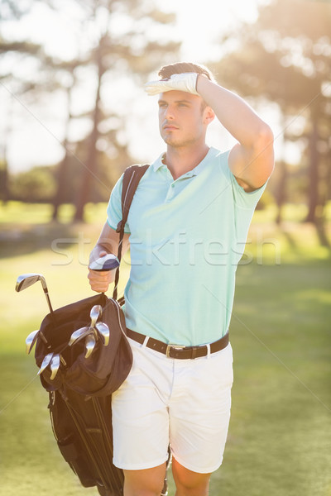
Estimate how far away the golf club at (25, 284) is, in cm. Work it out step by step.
Edge pixels: (15, 286), (53, 310)
Actual size ≈ 18.2 cm
Size in pixels = √((53 - 15)² + (310 - 286)²) = 45 px
Focal length ≈ 630 px
Distance from the camera = focal length × actual size / size in pixels = 630 × 18.2 / 45 = 254.8 cm
